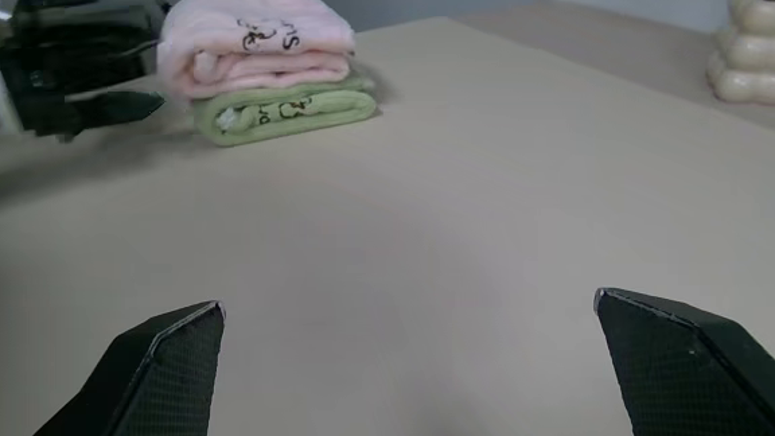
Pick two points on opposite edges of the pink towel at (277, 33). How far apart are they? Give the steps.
Actual span ≈ 15.5 cm
Edges: (158, 49), (347, 25)
Span in the image = √((347 − 158)² + (49 − 25)²) = 191 px
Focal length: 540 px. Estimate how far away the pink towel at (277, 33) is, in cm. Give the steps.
Depth = focal length × actual span ÷ span in the image = 540 × 15.5 ÷ 191 = 43.8 cm
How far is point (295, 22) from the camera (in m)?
0.45
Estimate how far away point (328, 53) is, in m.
0.45
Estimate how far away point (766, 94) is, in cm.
45.3
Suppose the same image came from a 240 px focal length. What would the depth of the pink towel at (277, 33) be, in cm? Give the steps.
Depth = focal length × actual span ÷ span in the image = 240 × 15.5 ÷ 191 = 19.5 cm
